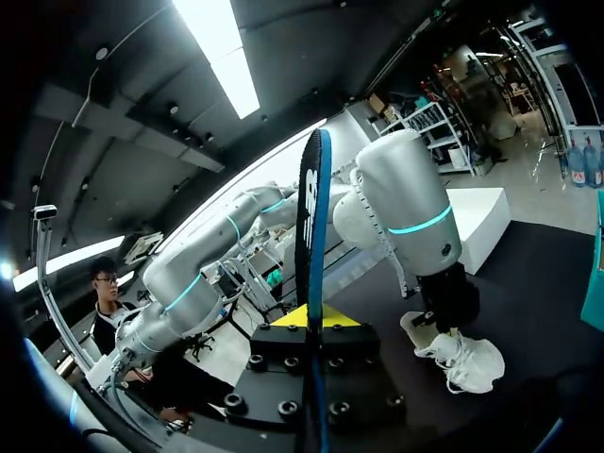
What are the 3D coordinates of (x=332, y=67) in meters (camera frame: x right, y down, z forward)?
(0.367, -3.682, 3.285)

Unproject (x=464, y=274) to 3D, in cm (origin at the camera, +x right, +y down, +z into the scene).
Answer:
(23.0, 6.5, 23.9)

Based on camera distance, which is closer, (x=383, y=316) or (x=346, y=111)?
(x=383, y=316)

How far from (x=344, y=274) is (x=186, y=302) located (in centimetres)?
86.1

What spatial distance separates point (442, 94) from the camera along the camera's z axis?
2110 mm

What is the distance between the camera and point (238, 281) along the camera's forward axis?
205.3 centimetres

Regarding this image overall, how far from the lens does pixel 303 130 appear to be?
444.7 centimetres

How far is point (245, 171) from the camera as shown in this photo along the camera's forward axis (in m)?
4.467

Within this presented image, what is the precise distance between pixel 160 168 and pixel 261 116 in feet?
8.393

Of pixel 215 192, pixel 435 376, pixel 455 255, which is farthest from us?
pixel 215 192

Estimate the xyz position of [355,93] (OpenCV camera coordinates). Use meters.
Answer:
(0.994, -3.525, 4.087)

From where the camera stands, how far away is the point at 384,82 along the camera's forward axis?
349.3cm

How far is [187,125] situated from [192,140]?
13.20 inches

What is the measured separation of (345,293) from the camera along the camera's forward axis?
2.892 feet

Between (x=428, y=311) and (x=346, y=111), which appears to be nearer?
(x=428, y=311)

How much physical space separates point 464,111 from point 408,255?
3.611 meters

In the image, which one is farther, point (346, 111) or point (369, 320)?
point (346, 111)

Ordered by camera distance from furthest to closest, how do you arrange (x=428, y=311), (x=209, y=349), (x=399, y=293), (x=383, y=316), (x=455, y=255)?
(x=209, y=349) > (x=399, y=293) > (x=383, y=316) > (x=428, y=311) > (x=455, y=255)

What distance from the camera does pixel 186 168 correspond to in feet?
12.344

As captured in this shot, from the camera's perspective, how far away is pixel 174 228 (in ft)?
14.447

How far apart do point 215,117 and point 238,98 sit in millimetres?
1754

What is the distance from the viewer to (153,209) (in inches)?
154.47

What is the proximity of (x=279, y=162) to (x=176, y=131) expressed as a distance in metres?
2.874
